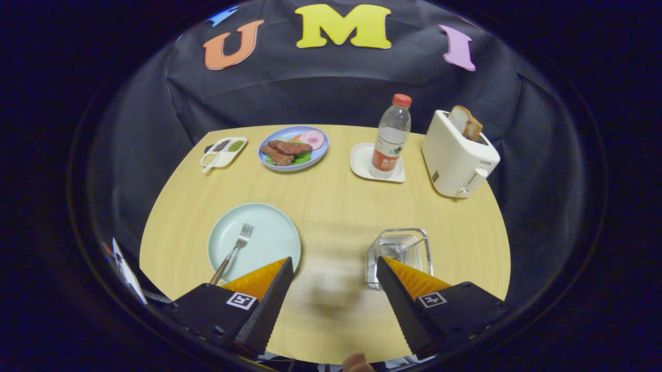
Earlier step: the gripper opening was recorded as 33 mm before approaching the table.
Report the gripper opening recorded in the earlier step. The recorded gripper opening was 33 mm.
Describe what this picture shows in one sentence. A fisheye view from a gripper shows a wooden table set with plates, food, a fork, a bottle, a wire basket and a toaster, in front of a dark backdrop with colourful letters.
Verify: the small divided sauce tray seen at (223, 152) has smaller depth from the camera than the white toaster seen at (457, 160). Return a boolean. False
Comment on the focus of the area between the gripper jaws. Blurred, with a pale smudge.
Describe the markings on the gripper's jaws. Each jaw has a square black-and-white marker on it.
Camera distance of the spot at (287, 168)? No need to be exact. 16 in.
